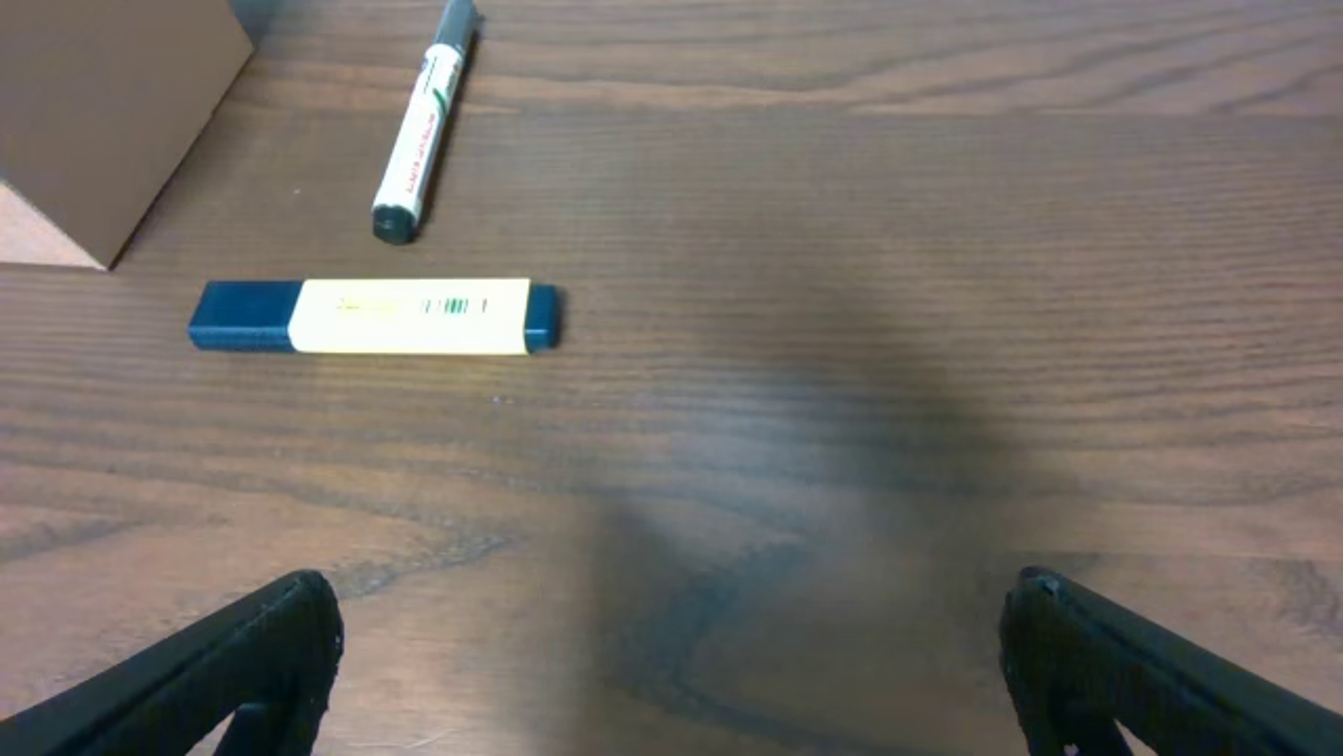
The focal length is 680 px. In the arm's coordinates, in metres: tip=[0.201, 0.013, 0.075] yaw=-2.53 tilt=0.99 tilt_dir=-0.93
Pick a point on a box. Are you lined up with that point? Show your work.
Box: at (118, 66)
Where the gripper would land if lowered straight down: (679, 702)
Offset right in the picture ≈ -0.203 m
Offset up in the picture ≈ 0.203 m
Picture right, in the arm's axes = (cos(yaw), sin(yaw)) = (cos(-2.53), sin(-2.53)) = (-0.819, -0.574)
Picture up, in the arm's axes = (-sin(yaw), cos(yaw)) = (0.574, -0.819)
Move = offset right × picture right + offset up × picture up = -0.203 × (-0.819, -0.574) + 0.203 × (0.574, -0.819) = (0.283, -0.050) m
Target = tip + move = (0.201, 0.013) + (0.283, -0.050) = (0.484, -0.037) m
Distance to move = √(0.283² + (-0.050)²) = 0.287 m
Lined up (within 0.02 m)? 0.287 ≥ 0.02, so no
